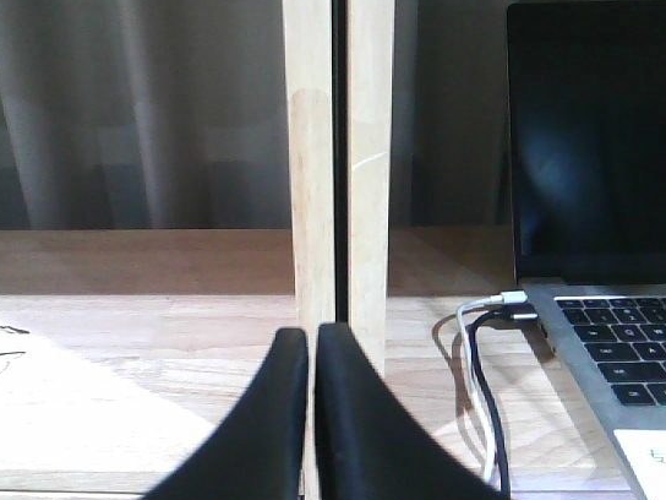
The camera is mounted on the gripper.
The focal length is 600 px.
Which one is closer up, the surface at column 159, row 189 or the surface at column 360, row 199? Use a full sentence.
Of the surface at column 159, row 189 and the surface at column 360, row 199, the one in front from the camera's view is the surface at column 360, row 199.
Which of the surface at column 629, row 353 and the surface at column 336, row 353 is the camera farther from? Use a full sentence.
For the surface at column 629, row 353 versus the surface at column 336, row 353, the deeper object is the surface at column 629, row 353.
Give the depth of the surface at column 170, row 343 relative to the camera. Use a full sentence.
The range from the camera to the surface at column 170, row 343 is 42.7cm.
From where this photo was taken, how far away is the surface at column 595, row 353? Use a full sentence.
From the look of it, the surface at column 595, row 353 is 39.4cm from the camera.
